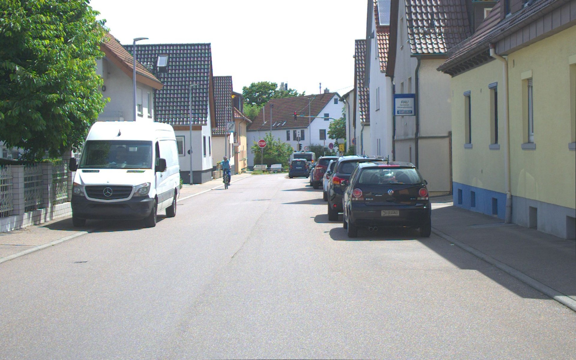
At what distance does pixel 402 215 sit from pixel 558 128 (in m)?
3.39

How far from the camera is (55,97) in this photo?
22.6 m

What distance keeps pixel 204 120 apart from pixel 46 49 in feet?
148

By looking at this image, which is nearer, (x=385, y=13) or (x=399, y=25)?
(x=399, y=25)

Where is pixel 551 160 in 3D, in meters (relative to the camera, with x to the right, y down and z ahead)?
(4.77, -0.28, 18.49)

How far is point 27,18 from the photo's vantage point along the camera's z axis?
22.4 meters

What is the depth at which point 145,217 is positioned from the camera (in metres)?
24.2

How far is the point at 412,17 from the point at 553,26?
24676mm

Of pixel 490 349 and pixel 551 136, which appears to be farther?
pixel 551 136

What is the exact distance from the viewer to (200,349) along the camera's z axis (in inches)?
328

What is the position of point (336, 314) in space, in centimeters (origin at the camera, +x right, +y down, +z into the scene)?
(50, 134, 1006)

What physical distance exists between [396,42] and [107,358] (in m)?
44.8

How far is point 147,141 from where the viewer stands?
83.3 ft

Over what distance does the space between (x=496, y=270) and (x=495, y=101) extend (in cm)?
1060

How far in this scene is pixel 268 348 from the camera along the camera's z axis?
8326mm

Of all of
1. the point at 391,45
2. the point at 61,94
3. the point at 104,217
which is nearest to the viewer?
the point at 61,94

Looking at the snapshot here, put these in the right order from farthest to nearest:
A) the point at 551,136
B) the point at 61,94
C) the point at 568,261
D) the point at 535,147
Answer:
the point at 61,94 → the point at 535,147 → the point at 551,136 → the point at 568,261

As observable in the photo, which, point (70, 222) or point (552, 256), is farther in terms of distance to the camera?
point (70, 222)

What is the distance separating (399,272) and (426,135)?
2320 cm

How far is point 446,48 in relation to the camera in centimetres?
3602

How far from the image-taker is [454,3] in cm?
3770

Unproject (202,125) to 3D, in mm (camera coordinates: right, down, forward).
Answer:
(-5561, -3328, 68106)

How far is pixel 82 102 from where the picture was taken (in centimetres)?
2416
